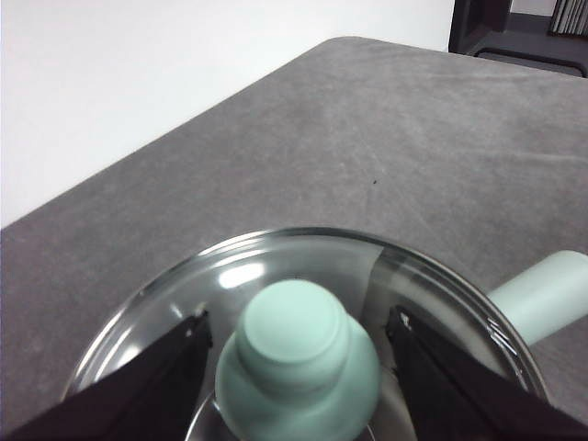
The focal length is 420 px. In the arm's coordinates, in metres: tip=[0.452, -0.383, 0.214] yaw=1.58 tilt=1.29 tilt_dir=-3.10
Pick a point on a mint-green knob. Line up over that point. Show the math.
Mint-green knob: at (298, 363)
Where the gripper would land: (304, 321)
Offset right in the image ≈ 0.000 m
Offset up in the image ≈ -0.020 m
Image right, in the arm's axes = (cos(yaw), sin(yaw)) = (cos(1.58), sin(1.58)) = (-0.009, 1.000)
Image up, in the arm's axes = (-sin(yaw), cos(yaw)) = (-1.000, -0.009)
Move = offset right · image right + offset up · image up = 0.000 · (-0.009, 1.000) + (-0.020) · (-1.000, -0.009) = (0.020, 0.000) m
New position = tip + move = (0.452, -0.383) + (0.020, 0.000) = (0.472, -0.383) m
Distance to move = √(0.020² + 0.000²) = 0.02000 m
Already lined up (within 0.02 m)? 0.02000 ≥ 0.02, so no
